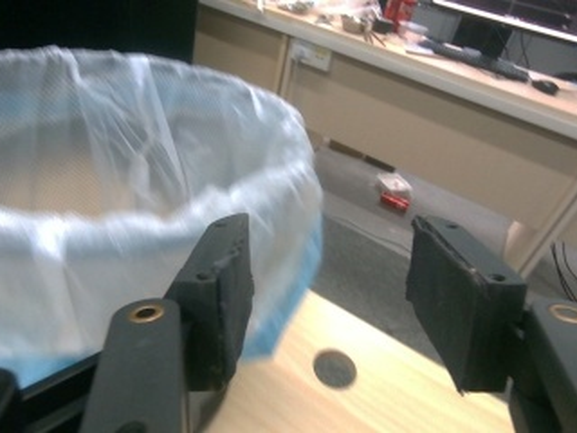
Estimate how far from the lens the desk at (491, 109) is. In cm, please. Tell me briefly.

That's 132.2 centimetres.

Estimate the distance between the camera and the liner at (76, 197). In cm, please. Tell me briefly.

Roughly 33.8 centimetres from the viewpoint.

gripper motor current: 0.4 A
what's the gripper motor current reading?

0.4 A

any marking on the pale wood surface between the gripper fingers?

Yes, there's a dark grey round spot on it.

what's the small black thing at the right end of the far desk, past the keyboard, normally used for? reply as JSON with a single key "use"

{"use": "moving the pointer on a computer screen"}

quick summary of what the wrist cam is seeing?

A black two-fingered gripper is over a light wood surface next to a bin lined with translucent plastic, with a cluttered desk and grey floor behind.

